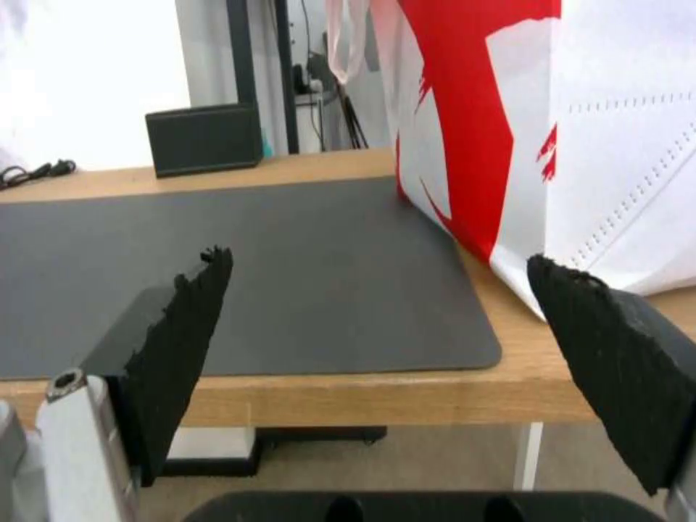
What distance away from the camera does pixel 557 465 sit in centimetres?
106.1

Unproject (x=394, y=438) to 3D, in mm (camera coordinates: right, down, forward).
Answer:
(157, 472, 1226)

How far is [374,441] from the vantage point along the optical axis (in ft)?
4.011

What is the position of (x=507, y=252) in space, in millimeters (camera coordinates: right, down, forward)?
(101, -3, 225)

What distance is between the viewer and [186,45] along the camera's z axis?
0.822 metres

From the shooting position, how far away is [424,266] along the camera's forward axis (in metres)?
0.284

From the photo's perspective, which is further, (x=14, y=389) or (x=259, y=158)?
(x=259, y=158)

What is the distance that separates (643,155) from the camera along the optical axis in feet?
0.669

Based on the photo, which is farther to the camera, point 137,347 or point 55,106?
point 55,106

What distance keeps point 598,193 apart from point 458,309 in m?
0.096

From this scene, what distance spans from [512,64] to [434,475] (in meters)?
1.106

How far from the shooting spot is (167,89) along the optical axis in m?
0.824

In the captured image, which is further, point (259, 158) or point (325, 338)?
point (259, 158)

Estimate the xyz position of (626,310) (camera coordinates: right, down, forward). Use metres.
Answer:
(0.068, 0.010, 0.086)

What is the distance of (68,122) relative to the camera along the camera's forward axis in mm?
853

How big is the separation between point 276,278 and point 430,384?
0.482 feet

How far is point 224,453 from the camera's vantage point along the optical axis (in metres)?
1.167

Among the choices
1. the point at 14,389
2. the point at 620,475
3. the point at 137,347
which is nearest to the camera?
the point at 137,347

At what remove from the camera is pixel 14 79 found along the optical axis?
0.832m

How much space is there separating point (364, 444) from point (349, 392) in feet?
3.667

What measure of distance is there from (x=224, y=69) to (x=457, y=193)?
0.933 meters

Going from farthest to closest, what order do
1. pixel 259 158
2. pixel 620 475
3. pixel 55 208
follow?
pixel 620 475
pixel 259 158
pixel 55 208

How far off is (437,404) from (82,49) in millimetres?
1006
